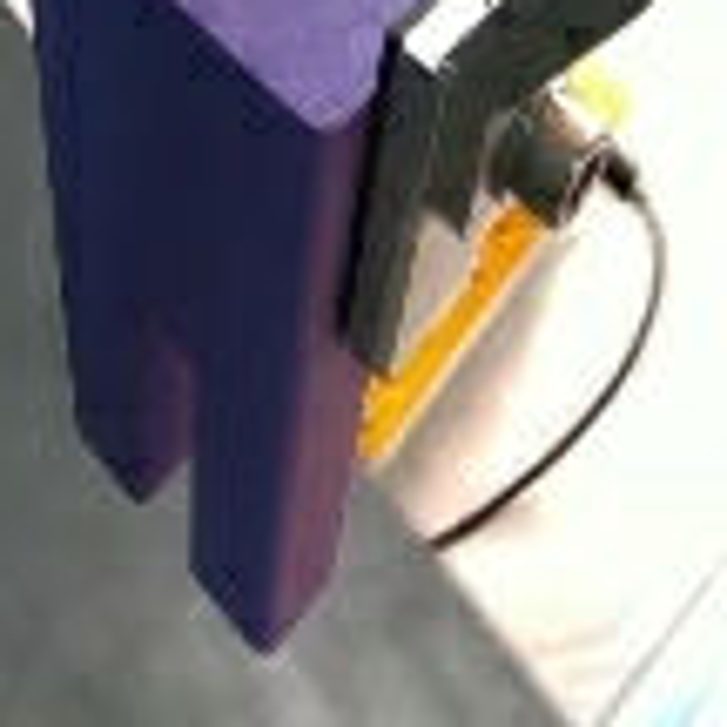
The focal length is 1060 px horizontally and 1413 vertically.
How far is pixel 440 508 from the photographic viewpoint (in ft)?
1.910

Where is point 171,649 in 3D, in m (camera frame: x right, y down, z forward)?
(-0.075, 0.084, 0.407)

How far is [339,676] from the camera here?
425mm

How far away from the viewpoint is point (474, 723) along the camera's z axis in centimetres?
43.2

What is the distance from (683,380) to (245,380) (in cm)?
45.0

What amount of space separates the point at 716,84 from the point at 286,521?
485 millimetres

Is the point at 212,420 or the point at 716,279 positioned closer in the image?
the point at 212,420

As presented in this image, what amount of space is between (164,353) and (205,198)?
0.050 m

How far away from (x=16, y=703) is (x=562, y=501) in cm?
29.6

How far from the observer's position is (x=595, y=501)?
55.8cm

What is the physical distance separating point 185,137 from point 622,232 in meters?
0.483

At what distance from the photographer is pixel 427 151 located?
0.365ft

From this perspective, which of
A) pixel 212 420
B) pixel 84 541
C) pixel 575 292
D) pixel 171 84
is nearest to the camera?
pixel 171 84

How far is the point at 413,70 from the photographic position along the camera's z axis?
0.108m

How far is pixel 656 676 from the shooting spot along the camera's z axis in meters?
0.502

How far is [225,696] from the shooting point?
1.325 ft

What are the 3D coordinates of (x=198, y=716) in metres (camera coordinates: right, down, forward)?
(-0.063, 0.101, 0.396)

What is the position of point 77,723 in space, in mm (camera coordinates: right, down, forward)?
(-105, 100, 379)

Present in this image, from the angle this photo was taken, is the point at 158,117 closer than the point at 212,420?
Yes

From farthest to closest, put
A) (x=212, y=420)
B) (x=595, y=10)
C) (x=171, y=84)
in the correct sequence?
(x=212, y=420) > (x=171, y=84) > (x=595, y=10)

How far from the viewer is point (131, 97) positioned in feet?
0.433

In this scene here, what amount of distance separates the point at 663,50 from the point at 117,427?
0.474 m

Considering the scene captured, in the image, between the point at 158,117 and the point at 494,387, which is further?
the point at 494,387
